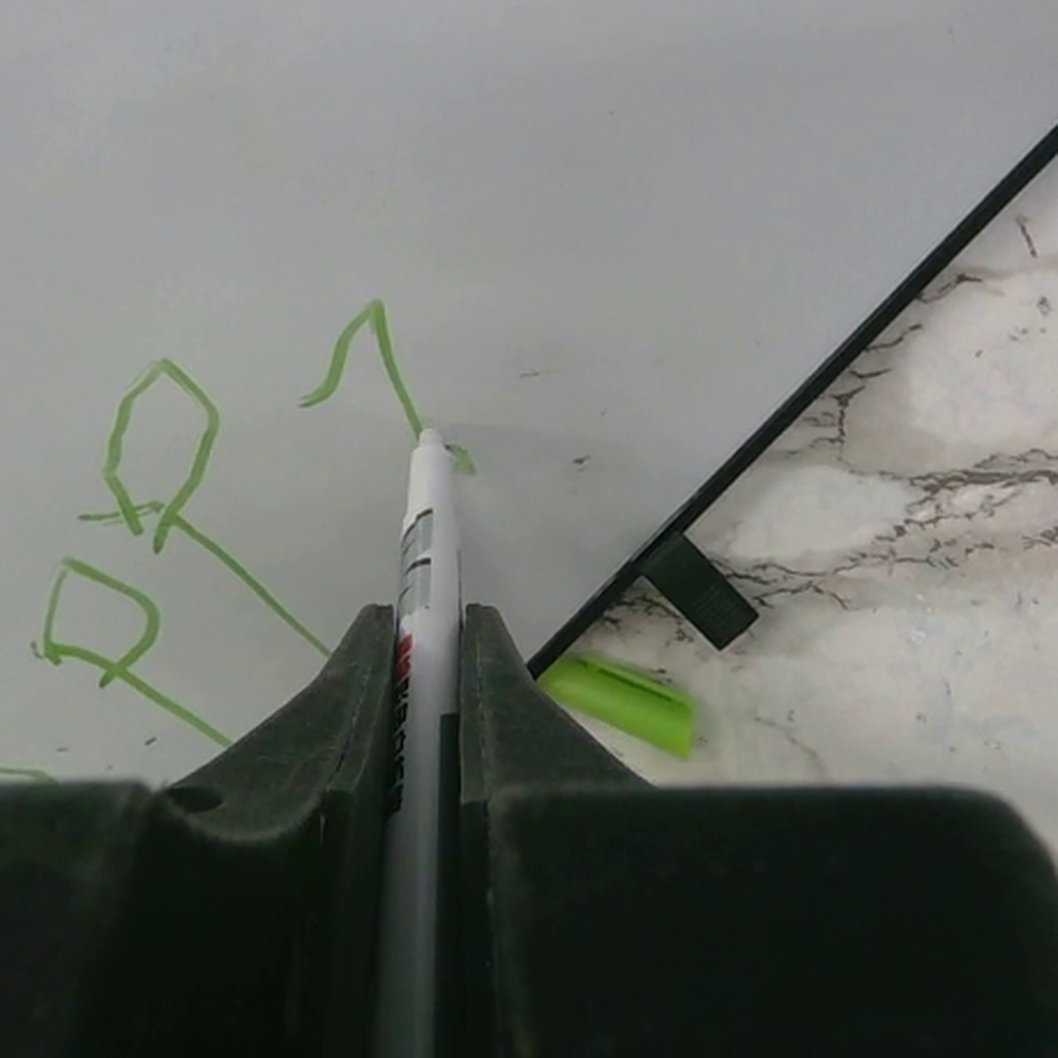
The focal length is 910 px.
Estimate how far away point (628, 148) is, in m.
0.172
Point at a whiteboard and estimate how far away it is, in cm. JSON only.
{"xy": [70, 210], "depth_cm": 15.2}
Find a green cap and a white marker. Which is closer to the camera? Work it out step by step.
Green cap: at (635, 701), depth ≈ 22.8 cm
White marker: at (429, 607), depth ≈ 13.4 cm
Depths: 13.4 < 22.8
Answer: white marker
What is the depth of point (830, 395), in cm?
22.7
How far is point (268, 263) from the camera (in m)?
0.164
